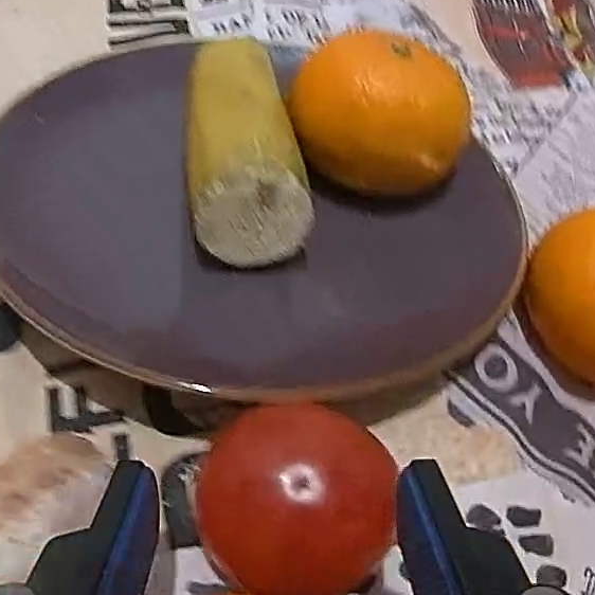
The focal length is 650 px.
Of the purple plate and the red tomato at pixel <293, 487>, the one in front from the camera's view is the red tomato.
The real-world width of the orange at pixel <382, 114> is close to 0.064 meters.
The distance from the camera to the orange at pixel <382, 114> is 0.209 meters.
